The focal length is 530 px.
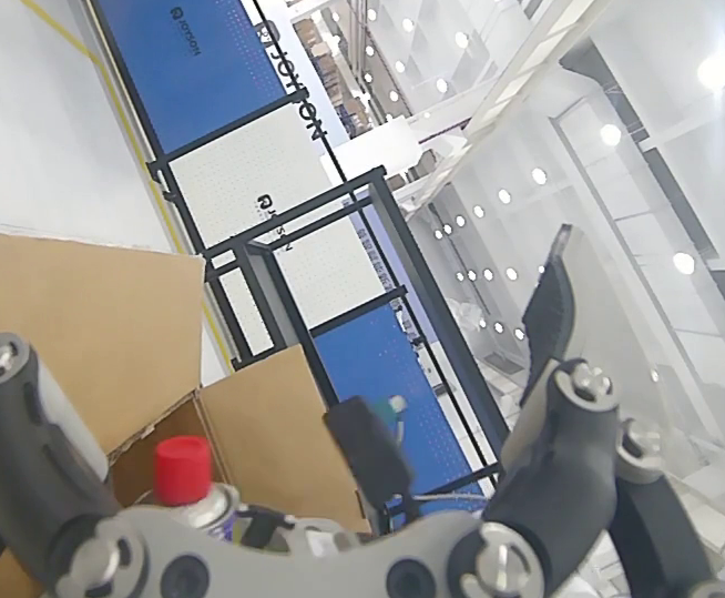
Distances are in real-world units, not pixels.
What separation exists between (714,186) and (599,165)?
1.336 m

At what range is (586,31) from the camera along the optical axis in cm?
581.8

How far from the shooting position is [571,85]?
6412 millimetres

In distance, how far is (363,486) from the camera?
311 millimetres

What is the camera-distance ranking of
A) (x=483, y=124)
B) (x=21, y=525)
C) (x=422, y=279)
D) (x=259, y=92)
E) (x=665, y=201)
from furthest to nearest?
1. (x=483, y=124)
2. (x=665, y=201)
3. (x=259, y=92)
4. (x=422, y=279)
5. (x=21, y=525)

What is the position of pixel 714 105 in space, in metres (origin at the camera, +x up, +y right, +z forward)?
(1.837, 3.392, 5.146)

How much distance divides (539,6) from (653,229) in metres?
2.904

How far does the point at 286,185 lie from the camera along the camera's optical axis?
3.248 metres

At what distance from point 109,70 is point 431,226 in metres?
5.110

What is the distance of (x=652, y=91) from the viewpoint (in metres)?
5.544

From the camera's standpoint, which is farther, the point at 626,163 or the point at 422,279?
the point at 626,163

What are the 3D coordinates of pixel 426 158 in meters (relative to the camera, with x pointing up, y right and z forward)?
(1.905, 0.877, 7.188)

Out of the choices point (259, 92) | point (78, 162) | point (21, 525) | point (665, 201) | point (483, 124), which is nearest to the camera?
point (21, 525)

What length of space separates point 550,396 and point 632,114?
696.5 centimetres

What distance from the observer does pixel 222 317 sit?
10.737ft

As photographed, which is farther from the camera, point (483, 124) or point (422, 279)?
point (483, 124)

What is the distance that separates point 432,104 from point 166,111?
4.515 metres

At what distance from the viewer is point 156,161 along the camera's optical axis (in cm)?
325.1

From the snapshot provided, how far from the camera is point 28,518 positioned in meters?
0.067

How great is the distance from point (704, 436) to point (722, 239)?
98.48 inches

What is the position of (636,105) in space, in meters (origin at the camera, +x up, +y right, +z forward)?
(2.054, 2.952, 5.716)

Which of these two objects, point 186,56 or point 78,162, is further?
point 186,56

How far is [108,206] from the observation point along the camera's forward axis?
244.9 cm
